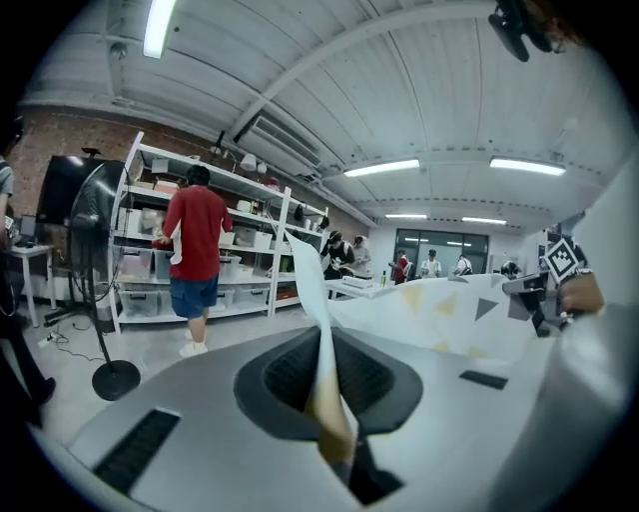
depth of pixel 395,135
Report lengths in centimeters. about 162.7cm
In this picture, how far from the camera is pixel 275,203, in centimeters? about 249.5cm
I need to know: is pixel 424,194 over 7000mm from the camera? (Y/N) N
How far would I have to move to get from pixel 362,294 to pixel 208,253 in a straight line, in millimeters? about 1336mm
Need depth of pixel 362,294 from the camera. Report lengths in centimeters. about 131.1cm
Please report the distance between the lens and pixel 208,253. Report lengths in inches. about 39.5in
